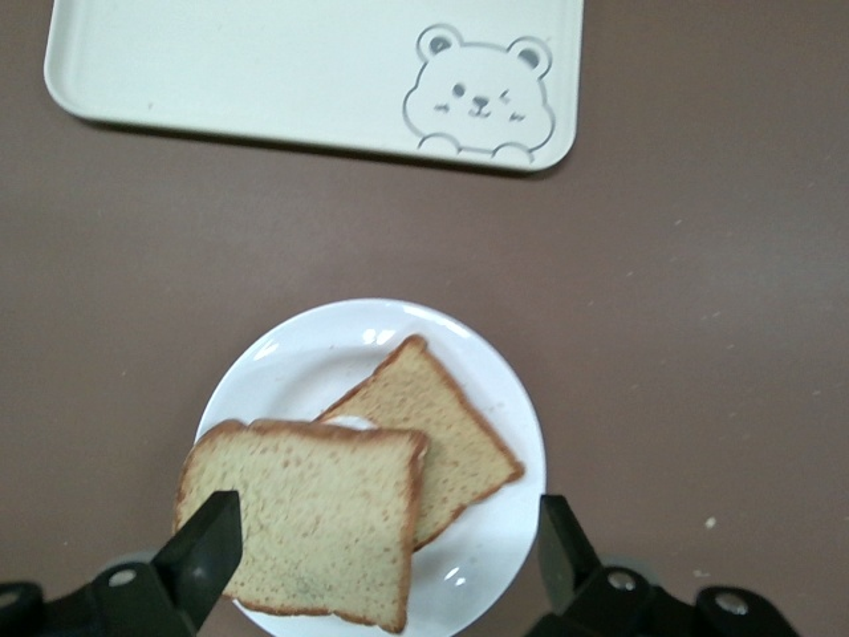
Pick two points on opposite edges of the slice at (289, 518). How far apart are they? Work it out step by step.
Actual size ≈ 14.0 cm
Opposite edges: (177, 505), (413, 533)
Size in the image = sqrt((413 - 177)^2 + (533 - 505)^2) = 238 px
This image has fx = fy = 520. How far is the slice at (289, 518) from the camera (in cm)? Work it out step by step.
Depth = focal length * actual size / size in the image = 520 * 14.0 / 238 = 30.6 cm
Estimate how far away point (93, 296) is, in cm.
35.9
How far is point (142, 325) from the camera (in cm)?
36.0
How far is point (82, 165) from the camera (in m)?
0.37
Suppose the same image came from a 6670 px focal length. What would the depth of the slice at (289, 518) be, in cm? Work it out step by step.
Depth = focal length * actual size / size in the image = 6670 * 14.0 / 238 = 392.4 cm
